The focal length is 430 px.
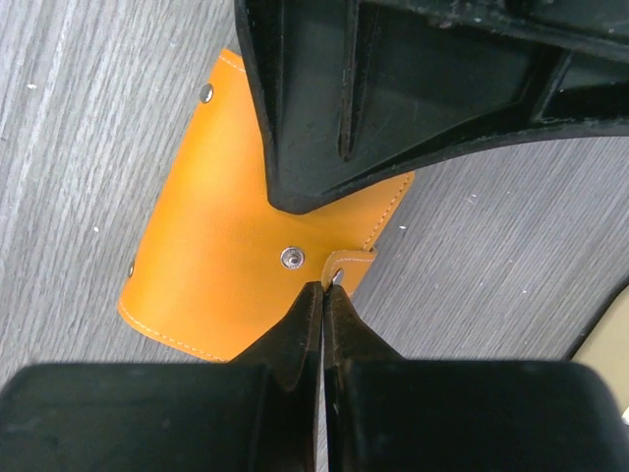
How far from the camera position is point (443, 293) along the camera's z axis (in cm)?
20.2

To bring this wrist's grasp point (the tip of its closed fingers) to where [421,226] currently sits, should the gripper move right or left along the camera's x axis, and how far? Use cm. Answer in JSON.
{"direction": "right", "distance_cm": 4.5}

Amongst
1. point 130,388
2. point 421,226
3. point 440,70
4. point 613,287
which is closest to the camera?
point 130,388

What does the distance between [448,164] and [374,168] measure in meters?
0.078

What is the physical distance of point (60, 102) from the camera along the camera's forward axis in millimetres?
148

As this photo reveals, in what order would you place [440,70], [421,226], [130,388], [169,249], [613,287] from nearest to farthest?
[130,388]
[440,70]
[169,249]
[421,226]
[613,287]

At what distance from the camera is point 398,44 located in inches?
3.50

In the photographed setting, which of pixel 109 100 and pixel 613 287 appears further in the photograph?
pixel 613 287

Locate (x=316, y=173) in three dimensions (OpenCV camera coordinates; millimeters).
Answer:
(1, -18, 122)

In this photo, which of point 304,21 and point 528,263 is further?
point 528,263

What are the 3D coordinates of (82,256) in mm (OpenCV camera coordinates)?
(-91, 8, 169)

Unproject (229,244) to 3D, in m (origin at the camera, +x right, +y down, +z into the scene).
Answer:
(-0.029, 0.003, 0.148)

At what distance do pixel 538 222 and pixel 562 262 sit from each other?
0.095 feet

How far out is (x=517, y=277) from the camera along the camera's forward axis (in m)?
0.206

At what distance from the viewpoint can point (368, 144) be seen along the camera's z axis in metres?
0.109

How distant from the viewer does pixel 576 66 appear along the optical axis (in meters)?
0.076

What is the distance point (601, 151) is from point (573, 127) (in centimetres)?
13.8

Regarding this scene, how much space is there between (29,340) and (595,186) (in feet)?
0.848

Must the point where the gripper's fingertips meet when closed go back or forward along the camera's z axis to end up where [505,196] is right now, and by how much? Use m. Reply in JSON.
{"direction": "forward", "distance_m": 0.039}

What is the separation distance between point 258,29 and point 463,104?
0.154 ft

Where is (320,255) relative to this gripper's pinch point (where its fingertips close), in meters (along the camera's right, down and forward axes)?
(0.000, -0.013, 0.006)

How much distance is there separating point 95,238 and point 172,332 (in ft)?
0.160

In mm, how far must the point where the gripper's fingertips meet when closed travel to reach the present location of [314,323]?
44

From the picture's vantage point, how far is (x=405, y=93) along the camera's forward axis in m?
0.096

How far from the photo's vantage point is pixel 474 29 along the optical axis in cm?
8.1

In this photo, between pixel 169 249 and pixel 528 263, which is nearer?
pixel 169 249

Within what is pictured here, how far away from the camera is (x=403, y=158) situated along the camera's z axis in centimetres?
10.6
